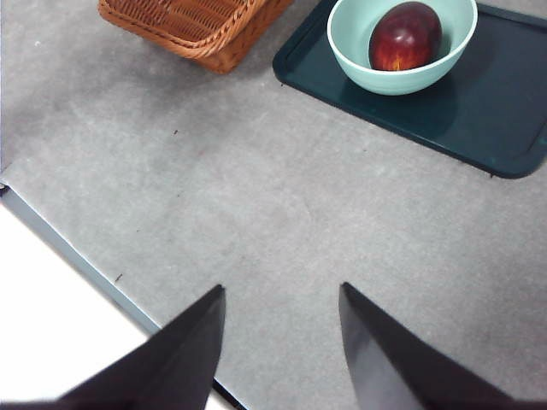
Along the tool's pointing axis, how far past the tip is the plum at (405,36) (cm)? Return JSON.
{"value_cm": 23.9}
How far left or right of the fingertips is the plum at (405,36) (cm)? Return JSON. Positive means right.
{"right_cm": 10.1}
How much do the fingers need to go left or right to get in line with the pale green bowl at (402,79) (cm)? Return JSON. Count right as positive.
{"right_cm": 9.5}
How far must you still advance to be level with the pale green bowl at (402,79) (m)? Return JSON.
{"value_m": 0.214}
